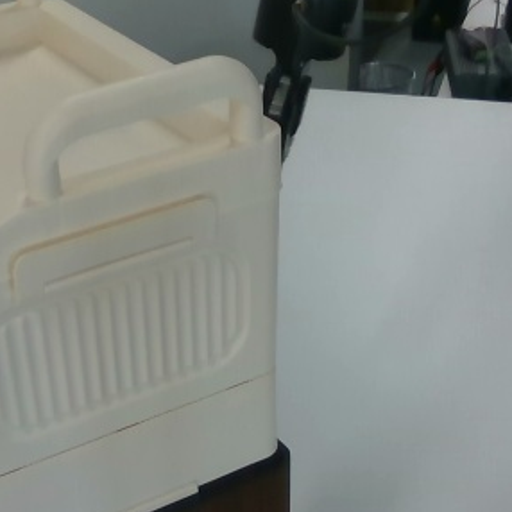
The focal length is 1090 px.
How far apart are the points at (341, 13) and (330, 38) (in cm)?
2.0
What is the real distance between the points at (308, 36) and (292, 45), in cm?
1.4
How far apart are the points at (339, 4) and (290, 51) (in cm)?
4.9
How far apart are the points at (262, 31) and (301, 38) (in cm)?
3.5
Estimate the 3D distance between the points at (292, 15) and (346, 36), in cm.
5.1
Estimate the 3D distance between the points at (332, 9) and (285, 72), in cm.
5.7
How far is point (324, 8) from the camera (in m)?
0.82
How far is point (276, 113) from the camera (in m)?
0.84
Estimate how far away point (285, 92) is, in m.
0.85
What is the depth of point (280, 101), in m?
0.84
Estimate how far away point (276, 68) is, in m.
0.85
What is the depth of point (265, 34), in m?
0.85
